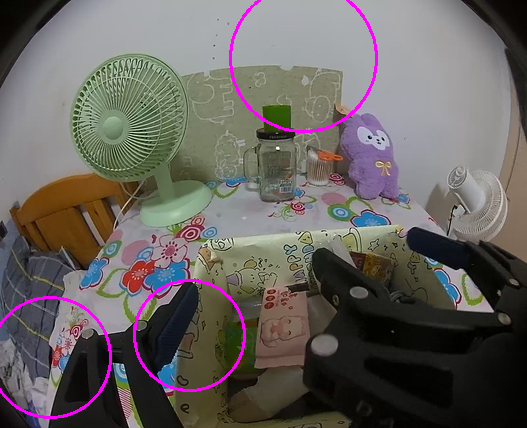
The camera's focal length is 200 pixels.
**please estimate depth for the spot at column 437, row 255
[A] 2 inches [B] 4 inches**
[B] 4 inches

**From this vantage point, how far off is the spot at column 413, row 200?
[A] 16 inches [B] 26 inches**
[A] 16 inches

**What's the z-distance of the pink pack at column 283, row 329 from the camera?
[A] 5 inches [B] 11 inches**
[A] 5 inches

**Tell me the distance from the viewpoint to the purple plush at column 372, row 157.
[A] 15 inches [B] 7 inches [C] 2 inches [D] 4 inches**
[A] 15 inches

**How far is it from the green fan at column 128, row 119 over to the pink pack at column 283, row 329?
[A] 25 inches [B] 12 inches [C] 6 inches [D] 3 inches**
[B] 12 inches

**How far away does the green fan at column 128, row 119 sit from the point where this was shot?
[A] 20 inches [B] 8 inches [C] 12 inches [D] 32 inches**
[B] 8 inches

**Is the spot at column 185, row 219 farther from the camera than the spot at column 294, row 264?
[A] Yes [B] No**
[A] Yes

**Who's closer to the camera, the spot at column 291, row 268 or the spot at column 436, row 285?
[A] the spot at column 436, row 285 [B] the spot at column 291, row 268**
[A] the spot at column 436, row 285

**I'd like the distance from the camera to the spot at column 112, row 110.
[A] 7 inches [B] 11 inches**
[A] 7 inches

